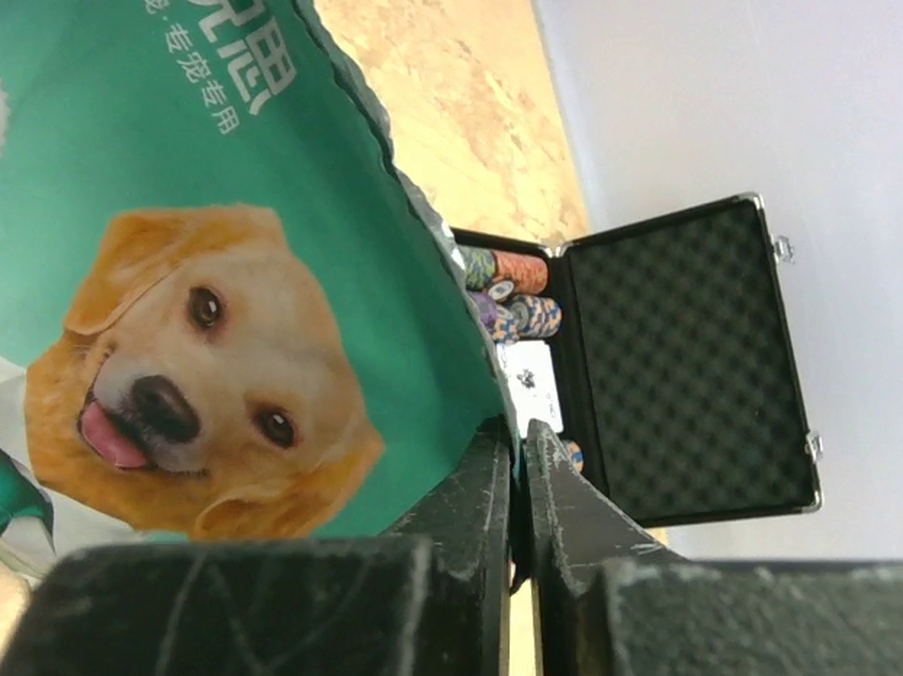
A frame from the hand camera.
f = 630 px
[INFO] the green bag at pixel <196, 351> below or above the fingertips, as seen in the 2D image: above
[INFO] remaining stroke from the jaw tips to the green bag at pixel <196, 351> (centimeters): 3.1
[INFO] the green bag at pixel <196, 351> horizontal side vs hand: left
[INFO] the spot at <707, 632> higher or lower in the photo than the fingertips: lower
